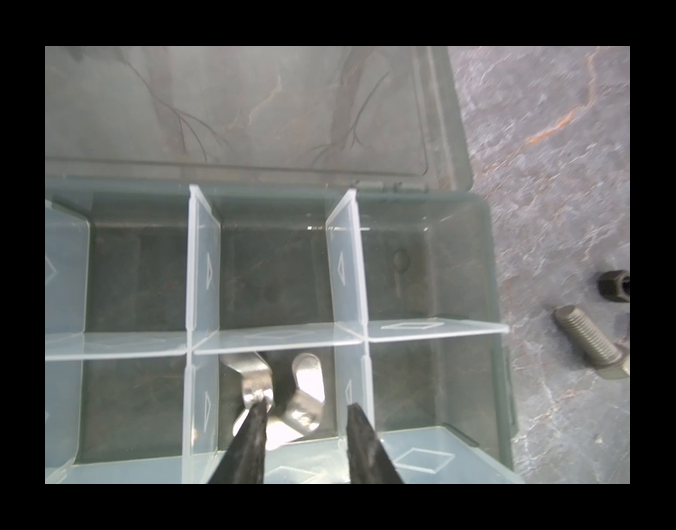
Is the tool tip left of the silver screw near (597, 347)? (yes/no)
Yes.
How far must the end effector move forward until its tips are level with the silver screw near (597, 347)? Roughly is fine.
0.07 m from the fingertips.
